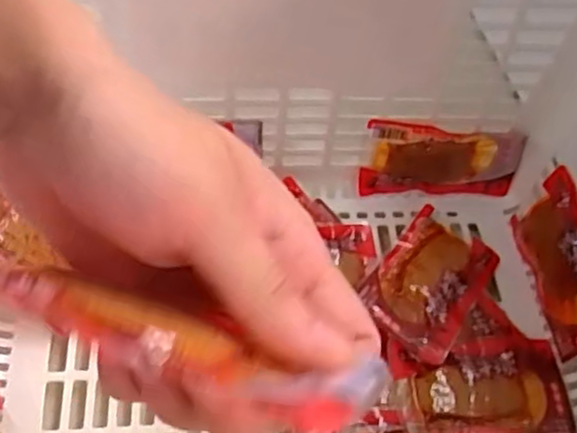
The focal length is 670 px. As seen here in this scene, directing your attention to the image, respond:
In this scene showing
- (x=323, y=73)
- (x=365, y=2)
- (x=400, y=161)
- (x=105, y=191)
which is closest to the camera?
(x=105, y=191)

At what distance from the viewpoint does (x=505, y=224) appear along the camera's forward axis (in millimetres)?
484

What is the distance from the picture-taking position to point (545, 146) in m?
0.448

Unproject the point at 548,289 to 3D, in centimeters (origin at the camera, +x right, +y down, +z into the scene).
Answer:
(17.2, 4.8, 44.4)

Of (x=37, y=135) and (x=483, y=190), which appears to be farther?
(x=483, y=190)

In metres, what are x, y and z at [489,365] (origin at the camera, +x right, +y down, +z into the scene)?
(0.122, 0.091, 0.408)

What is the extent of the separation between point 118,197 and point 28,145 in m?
0.038

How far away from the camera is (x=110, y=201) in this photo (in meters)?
0.165

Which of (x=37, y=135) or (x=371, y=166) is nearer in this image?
(x=37, y=135)

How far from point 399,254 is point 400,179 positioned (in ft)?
0.198

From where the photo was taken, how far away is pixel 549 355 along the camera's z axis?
0.426 m

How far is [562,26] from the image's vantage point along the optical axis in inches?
15.68

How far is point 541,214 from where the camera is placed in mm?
450

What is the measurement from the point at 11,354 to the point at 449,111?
0.313 meters

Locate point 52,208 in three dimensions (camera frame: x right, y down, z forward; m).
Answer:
(-0.063, -0.002, 0.182)

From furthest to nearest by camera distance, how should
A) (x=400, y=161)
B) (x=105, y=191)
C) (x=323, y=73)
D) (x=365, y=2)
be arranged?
(x=400, y=161) > (x=323, y=73) > (x=365, y=2) > (x=105, y=191)

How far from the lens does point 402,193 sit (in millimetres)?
487

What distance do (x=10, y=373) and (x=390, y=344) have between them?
227 mm

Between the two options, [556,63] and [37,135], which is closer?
[37,135]

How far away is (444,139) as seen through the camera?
0.451 meters

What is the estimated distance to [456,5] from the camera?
38.3 centimetres

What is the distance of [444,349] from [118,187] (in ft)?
0.953

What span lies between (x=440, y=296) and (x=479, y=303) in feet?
0.095
